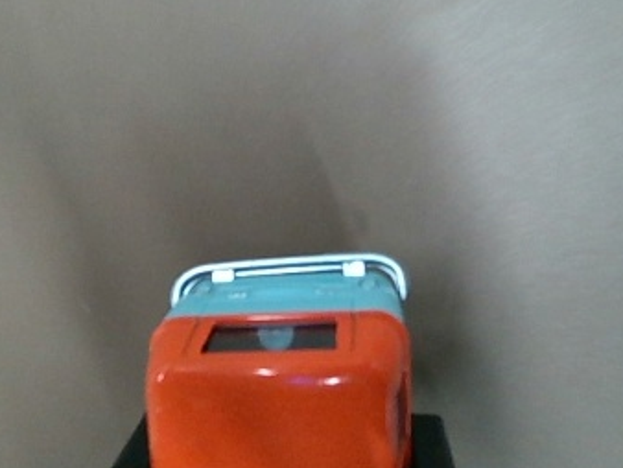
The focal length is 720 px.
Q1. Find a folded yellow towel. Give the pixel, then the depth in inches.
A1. folded yellow towel not visible

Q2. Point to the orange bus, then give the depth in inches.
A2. x=281, y=457, 5 inches

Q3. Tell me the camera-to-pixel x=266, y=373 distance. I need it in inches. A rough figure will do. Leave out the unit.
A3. 5

